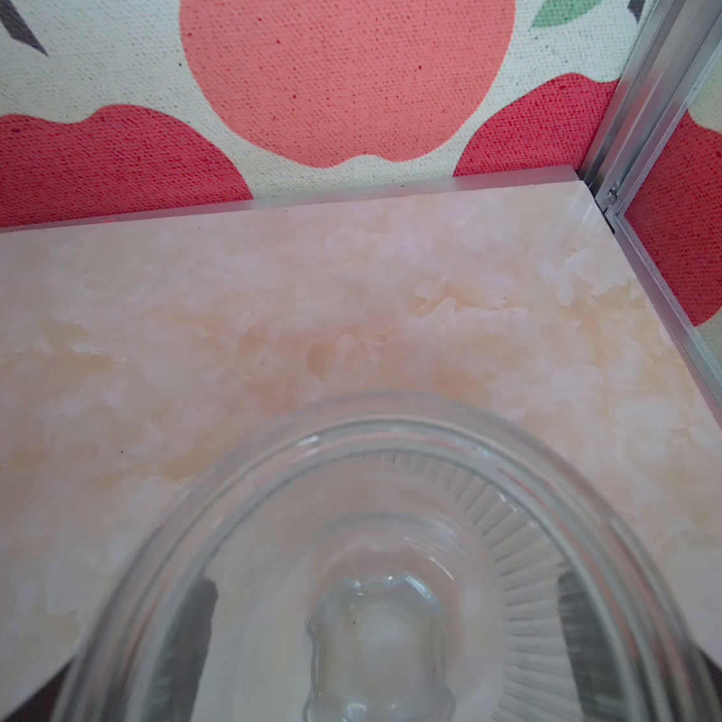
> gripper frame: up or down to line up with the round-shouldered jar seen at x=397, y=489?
down
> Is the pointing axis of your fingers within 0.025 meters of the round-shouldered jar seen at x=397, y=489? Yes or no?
no
